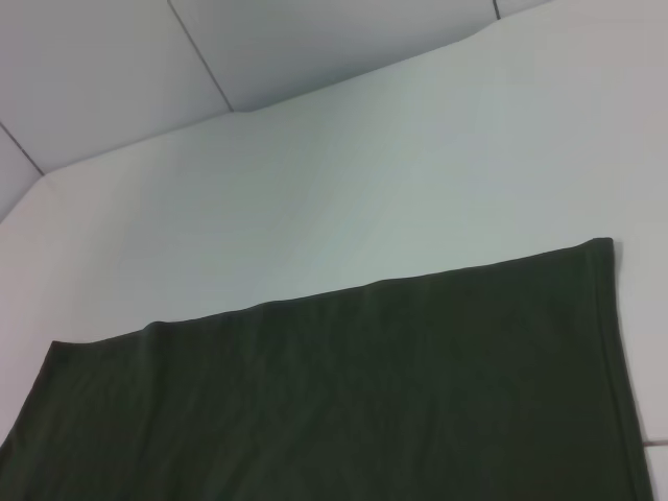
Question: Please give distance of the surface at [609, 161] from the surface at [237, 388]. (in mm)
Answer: roughly 344 millimeters

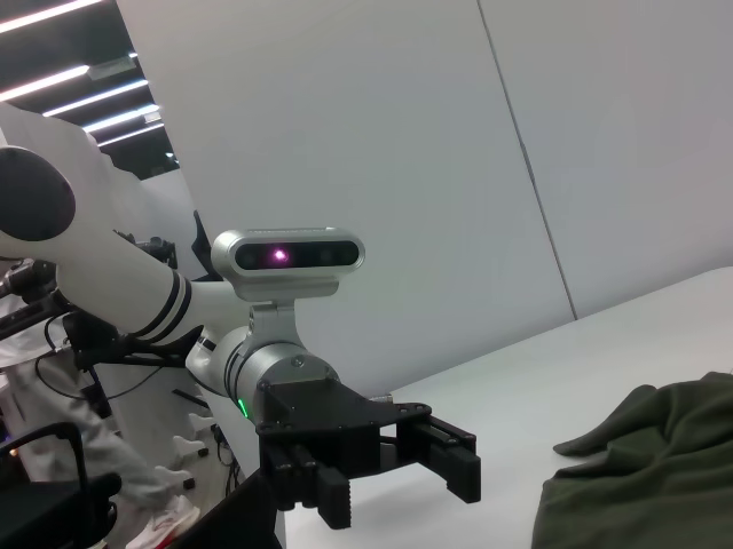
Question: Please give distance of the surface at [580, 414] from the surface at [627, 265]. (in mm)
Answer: roughly 367 millimeters

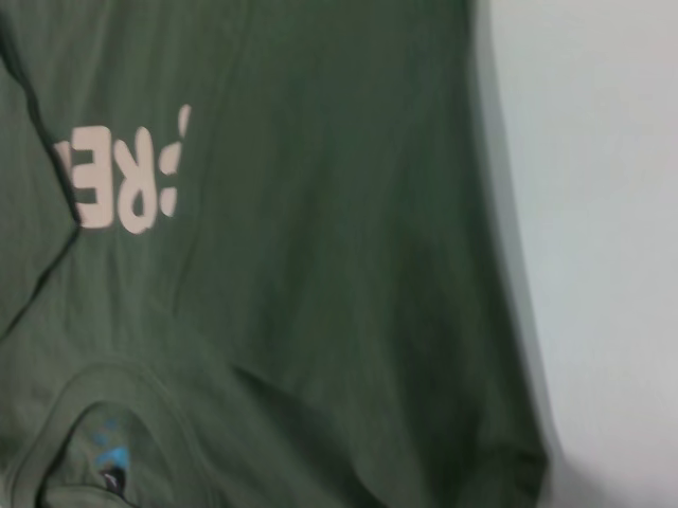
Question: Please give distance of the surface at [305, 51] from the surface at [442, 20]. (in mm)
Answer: roughly 58 millimeters

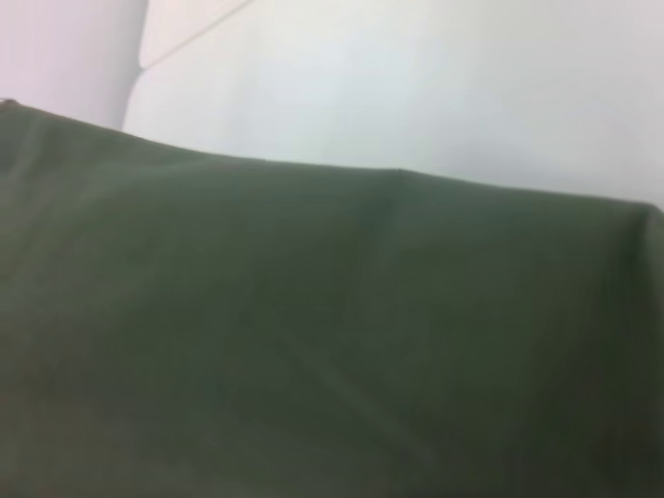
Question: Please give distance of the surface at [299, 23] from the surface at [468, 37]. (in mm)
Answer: roughly 177 millimeters

